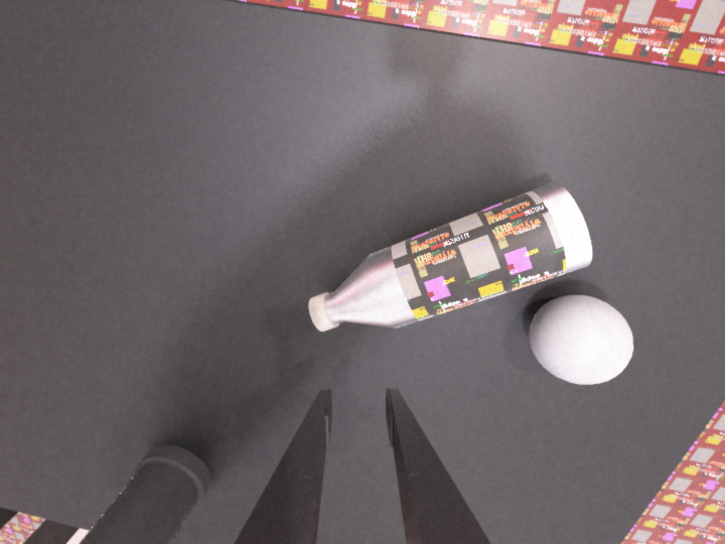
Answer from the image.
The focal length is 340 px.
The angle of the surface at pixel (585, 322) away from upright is 38°.
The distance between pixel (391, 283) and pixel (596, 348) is 14.4 centimetres.
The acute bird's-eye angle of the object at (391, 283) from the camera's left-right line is 25°.
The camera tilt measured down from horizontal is 68°.
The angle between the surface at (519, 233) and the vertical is 59°.
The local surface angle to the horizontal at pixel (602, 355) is 12°.
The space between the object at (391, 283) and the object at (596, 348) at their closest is 2.5 centimetres.
